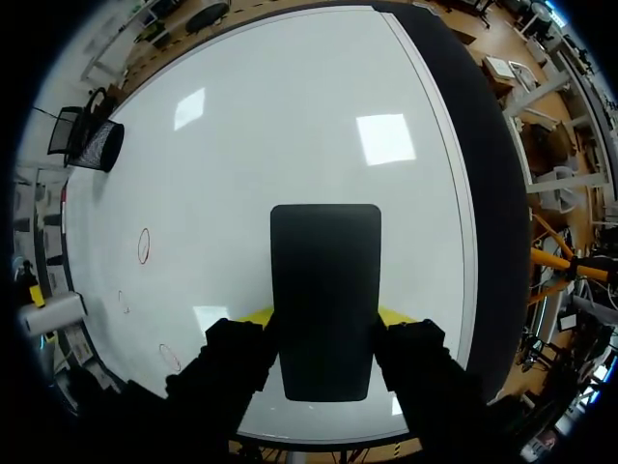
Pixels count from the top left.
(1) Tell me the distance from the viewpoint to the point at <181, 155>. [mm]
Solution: Looks like 162 mm.
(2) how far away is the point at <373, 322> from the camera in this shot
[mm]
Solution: The depth is 98 mm.
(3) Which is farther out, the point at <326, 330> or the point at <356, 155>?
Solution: The point at <356, 155> is more distant.
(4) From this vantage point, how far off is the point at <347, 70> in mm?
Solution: 145 mm.
